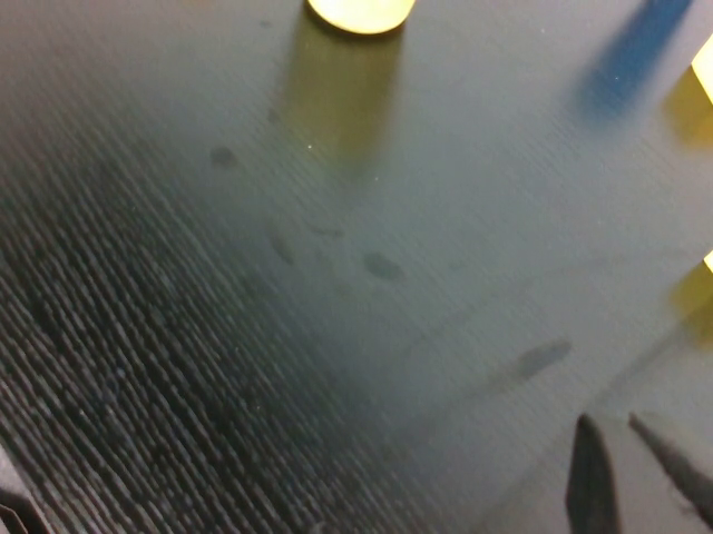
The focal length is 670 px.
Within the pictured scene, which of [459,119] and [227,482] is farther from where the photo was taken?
[459,119]

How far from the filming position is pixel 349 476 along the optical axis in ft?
0.805

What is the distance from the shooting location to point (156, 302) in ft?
0.861

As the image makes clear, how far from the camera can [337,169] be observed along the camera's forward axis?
1.020 ft

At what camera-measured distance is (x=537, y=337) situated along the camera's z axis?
0.290 metres

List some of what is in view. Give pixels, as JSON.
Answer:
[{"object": "yellow cup", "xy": [360, 12]}]

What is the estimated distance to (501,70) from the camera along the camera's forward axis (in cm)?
36.5

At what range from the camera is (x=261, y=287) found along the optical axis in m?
0.274

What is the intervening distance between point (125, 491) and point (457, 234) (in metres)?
0.174

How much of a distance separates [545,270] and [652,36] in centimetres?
19.2

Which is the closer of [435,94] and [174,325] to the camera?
[174,325]

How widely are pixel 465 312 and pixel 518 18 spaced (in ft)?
0.649

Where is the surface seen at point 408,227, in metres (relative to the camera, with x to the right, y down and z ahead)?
(0.027, -0.021, 0.303)

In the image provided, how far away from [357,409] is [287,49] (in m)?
0.190

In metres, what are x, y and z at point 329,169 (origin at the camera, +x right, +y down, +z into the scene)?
(-0.008, -0.049, 0.310)

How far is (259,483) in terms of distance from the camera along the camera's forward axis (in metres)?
0.238

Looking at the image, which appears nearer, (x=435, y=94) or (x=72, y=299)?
(x=72, y=299)

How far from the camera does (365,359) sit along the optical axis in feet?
0.879
